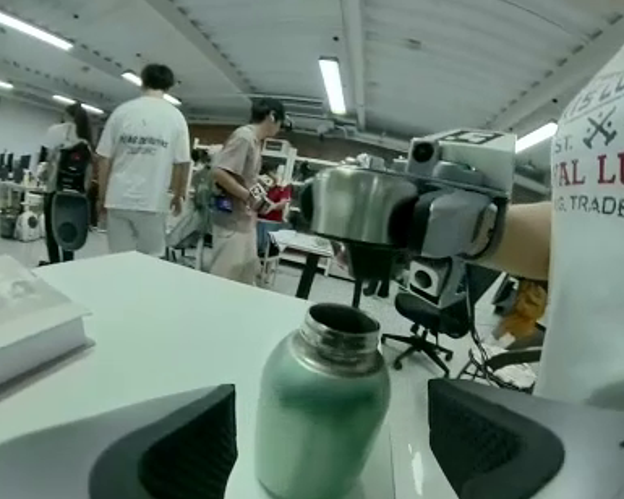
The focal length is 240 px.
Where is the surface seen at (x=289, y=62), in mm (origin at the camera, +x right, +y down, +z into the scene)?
(-339, -2506, 2871)

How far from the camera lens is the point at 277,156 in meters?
4.077

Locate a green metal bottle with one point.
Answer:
(320,413)

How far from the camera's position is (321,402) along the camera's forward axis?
0.102 m

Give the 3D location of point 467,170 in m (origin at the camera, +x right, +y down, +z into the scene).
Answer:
(0.113, -0.060, 0.157)

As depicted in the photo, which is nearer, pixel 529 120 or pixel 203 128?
pixel 529 120

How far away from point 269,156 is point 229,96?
1.437 m

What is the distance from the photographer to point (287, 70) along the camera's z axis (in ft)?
10.097

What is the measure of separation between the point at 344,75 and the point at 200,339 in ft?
11.928

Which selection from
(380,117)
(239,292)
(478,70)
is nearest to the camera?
(239,292)

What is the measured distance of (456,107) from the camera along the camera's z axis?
2.842 meters

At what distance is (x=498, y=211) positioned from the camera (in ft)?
0.483

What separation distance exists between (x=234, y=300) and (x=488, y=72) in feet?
10.567

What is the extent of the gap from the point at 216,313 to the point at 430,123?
14.392 feet

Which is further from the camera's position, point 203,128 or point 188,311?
point 203,128

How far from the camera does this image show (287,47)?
2.550 meters

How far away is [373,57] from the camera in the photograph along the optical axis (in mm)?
2392

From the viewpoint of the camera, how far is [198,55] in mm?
2869
